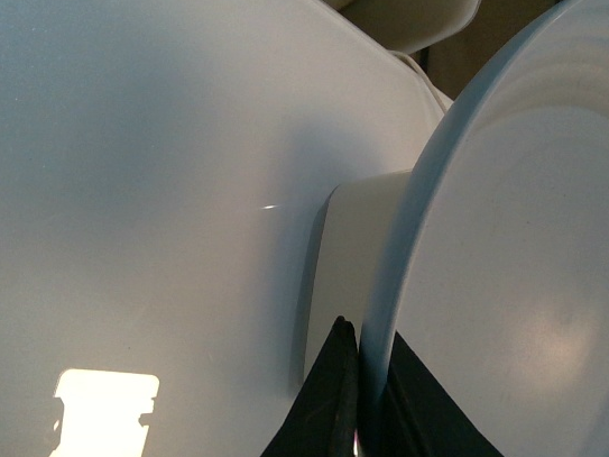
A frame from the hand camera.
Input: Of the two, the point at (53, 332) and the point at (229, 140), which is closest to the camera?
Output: The point at (53, 332).
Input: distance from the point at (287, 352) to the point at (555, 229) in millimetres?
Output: Around 343 millimetres.
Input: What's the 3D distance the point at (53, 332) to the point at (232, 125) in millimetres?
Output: Around 235 millimetres.
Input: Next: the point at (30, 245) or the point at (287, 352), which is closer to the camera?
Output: The point at (30, 245).
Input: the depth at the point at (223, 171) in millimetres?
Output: Around 424 millimetres.
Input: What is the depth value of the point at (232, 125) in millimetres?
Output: Around 435 millimetres.
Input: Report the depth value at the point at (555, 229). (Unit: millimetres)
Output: Around 138 millimetres.
